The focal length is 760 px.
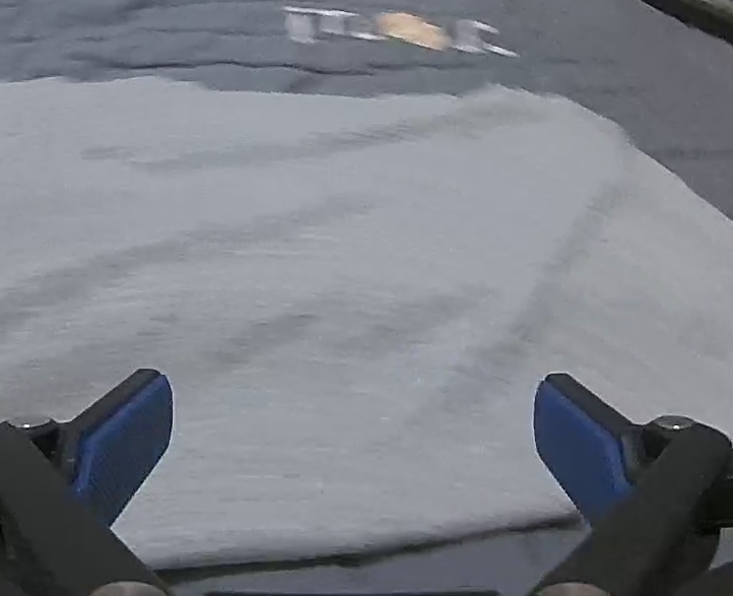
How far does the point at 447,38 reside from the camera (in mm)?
627

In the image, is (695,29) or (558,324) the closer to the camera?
(558,324)

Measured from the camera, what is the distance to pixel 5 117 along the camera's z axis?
34.7cm

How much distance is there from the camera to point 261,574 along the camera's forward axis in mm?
217

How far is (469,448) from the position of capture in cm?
26.9

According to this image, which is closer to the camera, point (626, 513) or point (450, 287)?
point (626, 513)

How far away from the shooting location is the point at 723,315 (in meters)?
0.340

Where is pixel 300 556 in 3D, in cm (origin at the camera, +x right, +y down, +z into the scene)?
(-2.0, 8.0, 22.3)

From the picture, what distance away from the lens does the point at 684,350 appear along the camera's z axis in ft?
1.068

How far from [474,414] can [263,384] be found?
7.9 centimetres

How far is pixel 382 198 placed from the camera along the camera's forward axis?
0.376 m

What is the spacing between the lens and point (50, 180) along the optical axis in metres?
0.313

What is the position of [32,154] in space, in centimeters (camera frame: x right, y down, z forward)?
(-15.5, -6.3, 32.4)

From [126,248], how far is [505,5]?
0.591 m

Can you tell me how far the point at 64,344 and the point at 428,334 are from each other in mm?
139

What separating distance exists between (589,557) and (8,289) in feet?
0.796

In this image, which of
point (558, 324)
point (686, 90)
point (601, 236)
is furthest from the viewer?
point (686, 90)

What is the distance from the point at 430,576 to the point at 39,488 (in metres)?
0.165

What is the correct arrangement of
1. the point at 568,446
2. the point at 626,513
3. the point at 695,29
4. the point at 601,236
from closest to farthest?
the point at 626,513 → the point at 568,446 → the point at 601,236 → the point at 695,29

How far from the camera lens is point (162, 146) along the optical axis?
0.365m

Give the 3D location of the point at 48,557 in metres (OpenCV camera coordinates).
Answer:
(-0.032, 0.028, 0.071)

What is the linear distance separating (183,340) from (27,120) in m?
0.169

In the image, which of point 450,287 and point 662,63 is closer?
point 450,287
